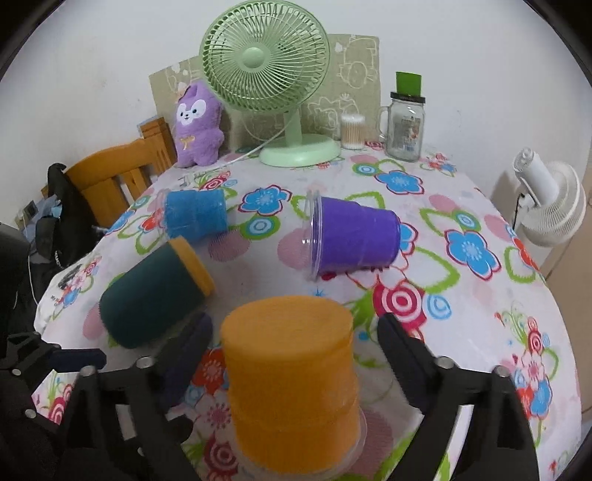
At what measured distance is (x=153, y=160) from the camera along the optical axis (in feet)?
1.806

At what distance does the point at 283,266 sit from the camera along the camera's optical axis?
236 millimetres

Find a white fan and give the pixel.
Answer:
[551,200]

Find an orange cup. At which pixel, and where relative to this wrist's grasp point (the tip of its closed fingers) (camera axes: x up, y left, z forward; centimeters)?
(292, 377), offset (-0.7, 0.2, -5.8)

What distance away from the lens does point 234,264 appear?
24.4 cm

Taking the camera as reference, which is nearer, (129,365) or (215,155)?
(129,365)

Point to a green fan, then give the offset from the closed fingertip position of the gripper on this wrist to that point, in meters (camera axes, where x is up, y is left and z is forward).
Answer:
(266, 70), offset (0.314, 0.043, 0.134)

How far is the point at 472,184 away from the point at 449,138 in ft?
0.789

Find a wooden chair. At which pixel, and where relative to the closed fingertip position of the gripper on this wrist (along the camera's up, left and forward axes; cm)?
[115,174], offset (31.5, 63.5, 45.8)

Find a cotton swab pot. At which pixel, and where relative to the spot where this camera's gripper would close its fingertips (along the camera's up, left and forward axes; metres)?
(352,131), offset (0.307, -0.130, 0.317)

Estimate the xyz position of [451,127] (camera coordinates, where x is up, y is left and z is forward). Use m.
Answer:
(0.349, -0.439, 0.451)

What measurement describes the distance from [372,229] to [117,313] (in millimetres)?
228

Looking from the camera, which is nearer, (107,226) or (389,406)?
(389,406)

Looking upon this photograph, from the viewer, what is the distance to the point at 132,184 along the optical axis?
0.625m

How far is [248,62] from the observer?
0.828 ft

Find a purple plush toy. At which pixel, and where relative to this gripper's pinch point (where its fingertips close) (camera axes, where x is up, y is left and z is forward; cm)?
[198,122], offset (34.1, 22.5, 30.7)

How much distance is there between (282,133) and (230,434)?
1.996 ft

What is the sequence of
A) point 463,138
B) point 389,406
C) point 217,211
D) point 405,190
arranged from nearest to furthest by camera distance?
point 389,406
point 217,211
point 405,190
point 463,138

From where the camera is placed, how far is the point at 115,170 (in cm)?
57.3

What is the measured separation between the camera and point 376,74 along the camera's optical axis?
402 mm

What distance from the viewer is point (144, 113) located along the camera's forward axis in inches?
19.27

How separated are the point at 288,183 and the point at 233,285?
0.214 metres

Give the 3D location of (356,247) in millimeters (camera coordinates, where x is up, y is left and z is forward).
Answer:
(5, -51, 181)
